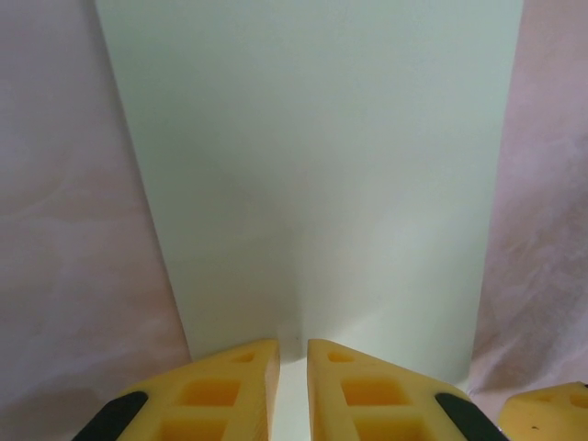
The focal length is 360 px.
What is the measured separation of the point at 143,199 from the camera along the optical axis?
65mm

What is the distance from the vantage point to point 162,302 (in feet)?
0.24

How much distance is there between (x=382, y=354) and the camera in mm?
114

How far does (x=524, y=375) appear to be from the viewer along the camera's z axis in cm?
17.1

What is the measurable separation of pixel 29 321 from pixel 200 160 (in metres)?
0.04

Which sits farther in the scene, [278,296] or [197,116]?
[278,296]

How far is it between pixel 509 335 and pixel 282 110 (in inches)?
5.52

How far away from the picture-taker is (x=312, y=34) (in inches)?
2.65

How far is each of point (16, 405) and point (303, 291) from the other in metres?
0.06

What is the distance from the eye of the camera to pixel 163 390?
6.5 centimetres

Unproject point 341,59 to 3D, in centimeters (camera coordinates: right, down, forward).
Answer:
(1.1, -3.3, 7.2)

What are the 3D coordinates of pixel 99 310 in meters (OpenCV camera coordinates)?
(-0.036, 0.017, 0.069)

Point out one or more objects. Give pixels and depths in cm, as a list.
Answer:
- paper [312, 165]: 7.8 cm

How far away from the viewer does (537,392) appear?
0.14 meters

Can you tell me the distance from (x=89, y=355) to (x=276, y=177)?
5.2cm

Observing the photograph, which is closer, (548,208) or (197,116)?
(197,116)

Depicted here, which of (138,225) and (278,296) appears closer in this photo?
(138,225)

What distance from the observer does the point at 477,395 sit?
0.16 meters
